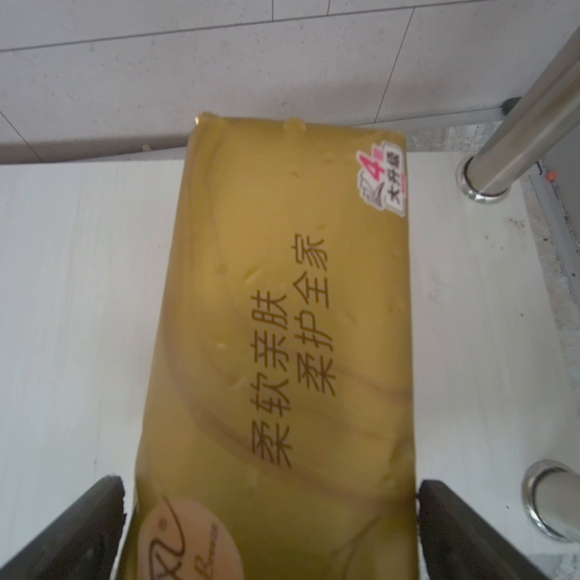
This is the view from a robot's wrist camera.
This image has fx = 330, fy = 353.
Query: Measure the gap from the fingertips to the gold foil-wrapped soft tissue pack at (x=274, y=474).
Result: 19 mm
